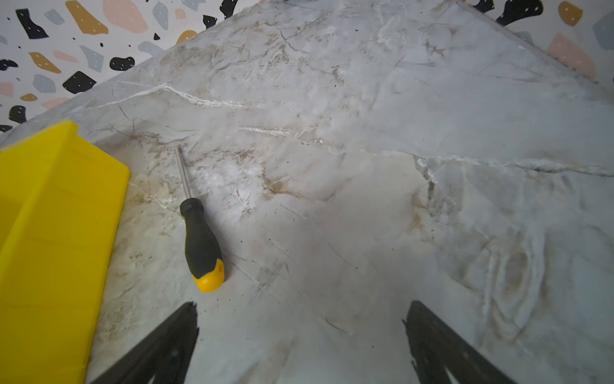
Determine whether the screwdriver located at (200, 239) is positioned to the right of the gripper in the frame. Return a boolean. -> False
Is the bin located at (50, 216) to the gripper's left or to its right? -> Aligning the TCP with the bin located at (50, 216) requires a shift to the left.
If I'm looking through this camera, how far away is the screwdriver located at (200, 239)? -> Looking through the camera, the screwdriver located at (200, 239) is about 0.182 meters away.
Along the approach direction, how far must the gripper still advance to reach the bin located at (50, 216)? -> In the gripper's forward direction, the gap from the tips to the bin located at (50, 216) measures 0.093 meters.
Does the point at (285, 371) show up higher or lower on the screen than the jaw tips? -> The point at (285, 371) is lower in the photo.
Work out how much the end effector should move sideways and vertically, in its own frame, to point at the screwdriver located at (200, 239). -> In the tool frame, pointing the fingers straight at the screwdriver located at (200, 239) calls for a shift of 0.084 meters left and 0.030 meters down.
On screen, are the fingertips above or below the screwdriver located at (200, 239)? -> In the shot, the fingertips are below the screwdriver located at (200, 239).
